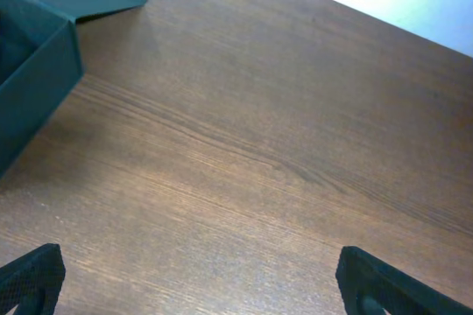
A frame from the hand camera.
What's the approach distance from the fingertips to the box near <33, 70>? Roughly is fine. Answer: approximately 20 centimeters
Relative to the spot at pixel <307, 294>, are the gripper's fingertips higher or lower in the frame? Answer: higher
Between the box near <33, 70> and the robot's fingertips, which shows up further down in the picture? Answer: the robot's fingertips
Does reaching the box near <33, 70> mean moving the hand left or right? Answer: left
